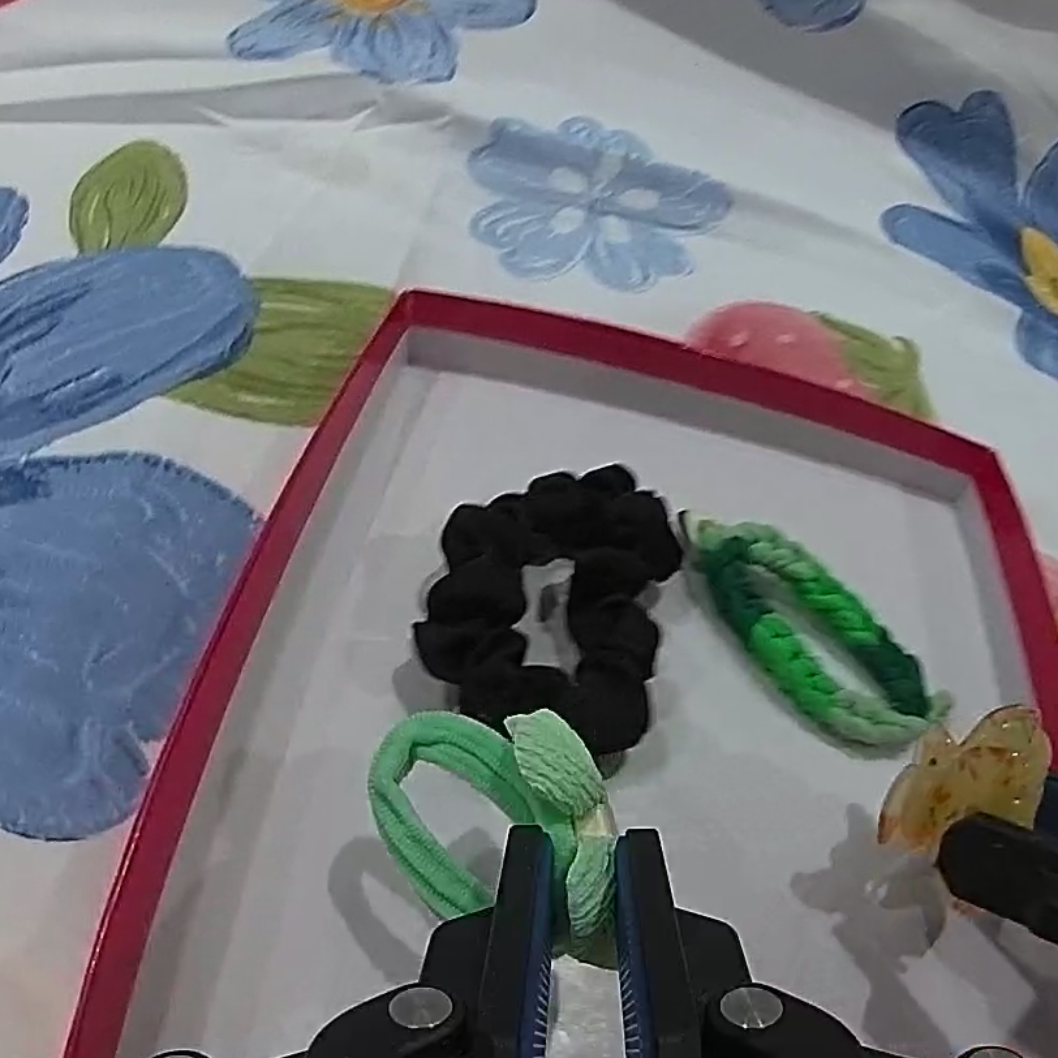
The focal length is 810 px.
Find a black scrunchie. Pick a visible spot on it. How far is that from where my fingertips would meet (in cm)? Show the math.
Where the fingertips would meet: pixel (578, 858), depth ≈ 13.1 cm
Black scrunchie: pixel (619, 541), depth ≈ 19.8 cm
Forward = object depth - fingertip depth = 19.8 - 13.1 = 6.7 cm
Right of the fingertips ≈ 1.0 cm
Down from the fingertips ≈ -6.1 cm
Total distance = √(forward² + right² + down²) = √(6.7² + 1.0² + (-6.1)²) = 9.1 cm
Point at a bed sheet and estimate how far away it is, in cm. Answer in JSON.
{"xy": [844, 87], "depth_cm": 35.3}
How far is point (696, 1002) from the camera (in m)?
0.08
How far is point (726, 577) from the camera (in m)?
0.21
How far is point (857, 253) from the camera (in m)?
0.33
